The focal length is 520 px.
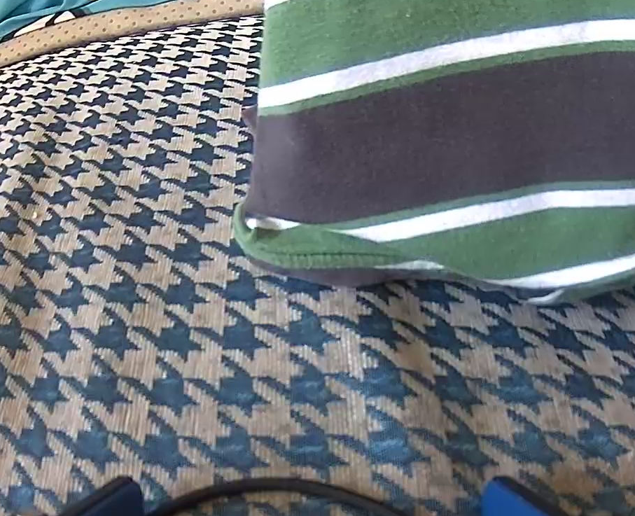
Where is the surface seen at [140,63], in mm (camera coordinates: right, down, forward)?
(-123, -144, 341)

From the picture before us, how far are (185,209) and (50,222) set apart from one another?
0.073 m

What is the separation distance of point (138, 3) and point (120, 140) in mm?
194

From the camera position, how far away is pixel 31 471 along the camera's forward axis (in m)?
0.151

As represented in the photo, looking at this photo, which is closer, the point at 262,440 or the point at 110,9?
the point at 262,440

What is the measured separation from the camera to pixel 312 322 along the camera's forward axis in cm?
19.0

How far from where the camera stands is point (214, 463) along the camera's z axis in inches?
6.08

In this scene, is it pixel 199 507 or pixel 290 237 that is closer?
pixel 199 507

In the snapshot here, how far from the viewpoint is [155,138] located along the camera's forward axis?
0.277 m

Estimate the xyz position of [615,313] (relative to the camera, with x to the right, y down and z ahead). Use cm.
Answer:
(12.3, 1.8, 19.0)

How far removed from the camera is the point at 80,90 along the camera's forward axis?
0.325 m

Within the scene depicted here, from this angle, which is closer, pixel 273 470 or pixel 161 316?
pixel 273 470

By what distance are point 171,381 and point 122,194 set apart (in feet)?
0.379

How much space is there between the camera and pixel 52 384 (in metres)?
0.176

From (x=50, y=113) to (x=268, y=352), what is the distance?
0.243 metres

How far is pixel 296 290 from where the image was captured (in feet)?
0.657

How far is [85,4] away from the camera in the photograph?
1.295 feet
